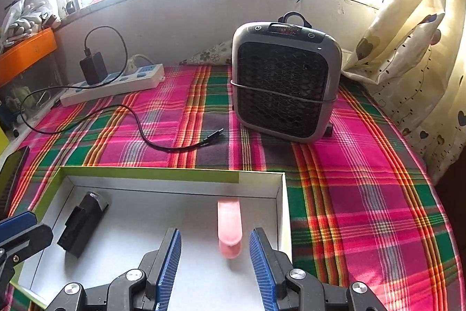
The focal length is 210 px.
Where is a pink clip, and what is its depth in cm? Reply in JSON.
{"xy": [227, 207], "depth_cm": 16.6}
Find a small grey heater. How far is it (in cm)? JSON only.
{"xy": [285, 66], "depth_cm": 17.8}
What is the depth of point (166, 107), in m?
0.32
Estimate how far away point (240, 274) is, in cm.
15.2
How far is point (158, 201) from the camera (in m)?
0.20
